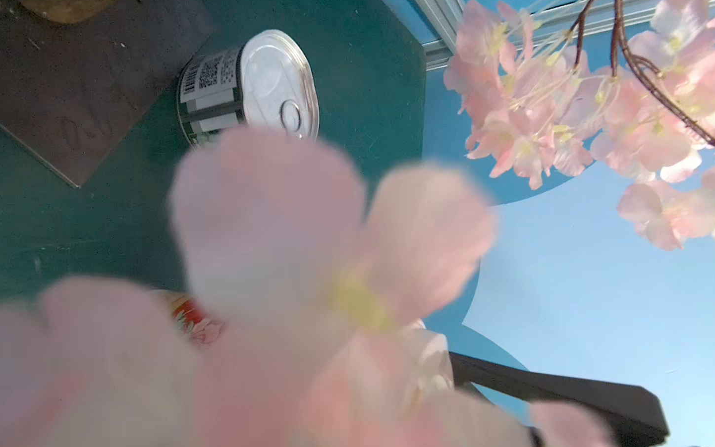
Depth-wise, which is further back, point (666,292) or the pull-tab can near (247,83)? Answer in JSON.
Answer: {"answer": "point (666,292)"}
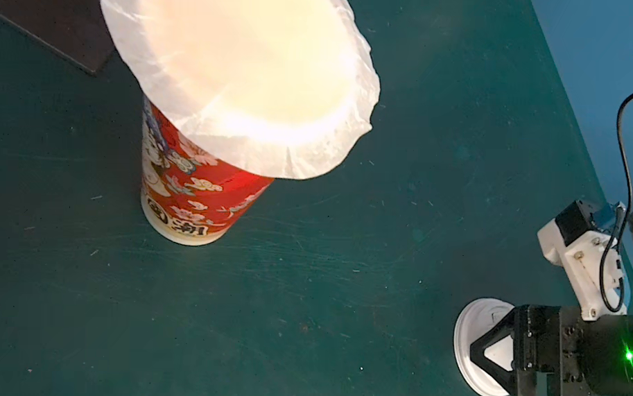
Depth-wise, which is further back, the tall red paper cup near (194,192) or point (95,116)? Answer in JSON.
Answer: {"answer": "point (95,116)"}
